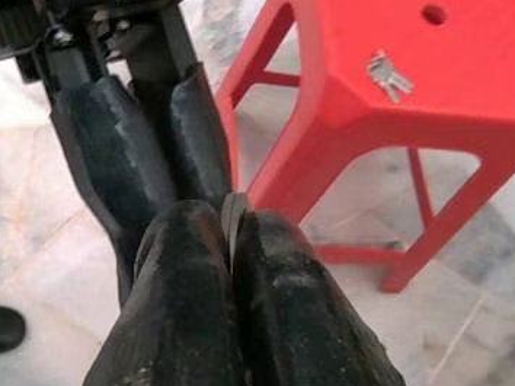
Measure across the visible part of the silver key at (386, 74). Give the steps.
True span ~ 4.7 cm
Edges: (371, 58), (402, 92)
Span in pixels = sqrt((402 - 371)**2 + (92 - 58)**2) = 46 px
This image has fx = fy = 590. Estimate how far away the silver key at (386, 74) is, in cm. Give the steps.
Depth = focal length * true span / span in pixels = 590 * 4.7 / 46 = 60.3 cm
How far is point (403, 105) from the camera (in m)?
0.556
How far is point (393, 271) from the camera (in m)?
0.844
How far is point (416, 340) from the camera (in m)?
0.893
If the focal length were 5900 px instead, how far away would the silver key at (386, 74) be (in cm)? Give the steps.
Depth = focal length * true span / span in pixels = 5900 * 4.7 / 46 = 602.8 cm
